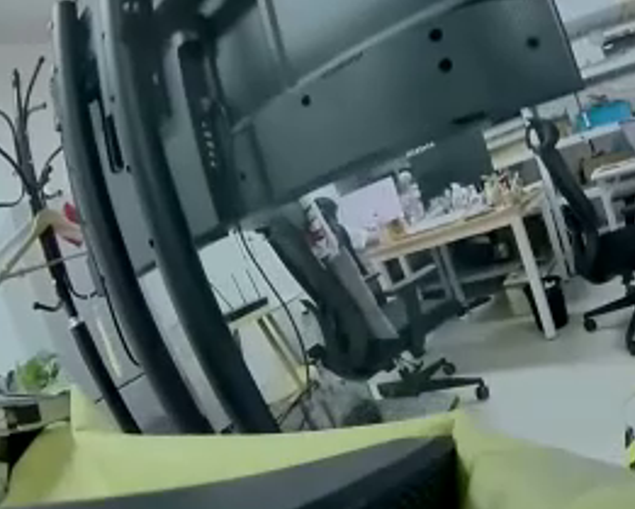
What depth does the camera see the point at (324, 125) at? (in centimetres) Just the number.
37.5
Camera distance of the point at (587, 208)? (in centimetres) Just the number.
126.7
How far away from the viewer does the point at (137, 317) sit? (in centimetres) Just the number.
58.7
